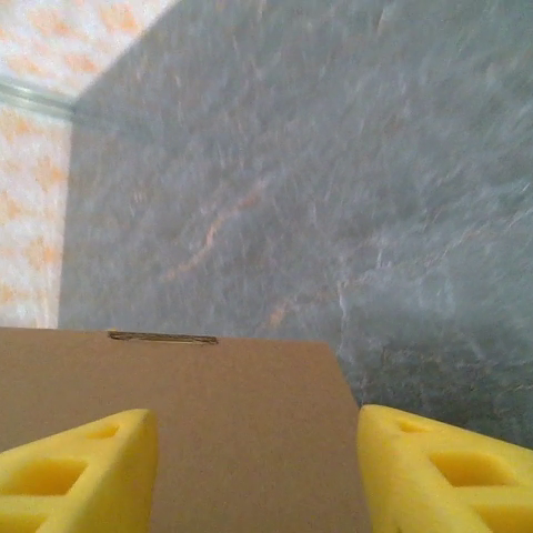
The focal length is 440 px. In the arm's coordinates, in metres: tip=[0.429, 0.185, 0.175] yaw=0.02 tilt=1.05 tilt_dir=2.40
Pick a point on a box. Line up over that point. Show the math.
Box: at (257, 415)
Going straight down, the gripper lands at: (532, 384)
Error right in the image ≈ -0.039 m
Error up in the image ≈ -0.005 m
Image right, in the arm's axes = (cos(yaw), sin(yaw)) = (cos(0.02), sin(0.02)) = (1.000, 0.020)
Image up, in the arm's axes = (-sin(yaw), cos(yaw)) = (-0.020, 1.000)
Move = error right × image right + error up × image up = -0.039 × (1.000, 0.020) + (-0.005) × (-0.020, 1.000) = (-0.039, -0.006) m
Goal = tip + move = (0.429, 0.185) + (-0.039, -0.006) = (0.390, 0.179) m
Length of the move = √((-0.039)² + (-0.006)²) = 0.039 m
Lined up before moving (within 0.02 m)? 0.039 ≥ 0.02, so no
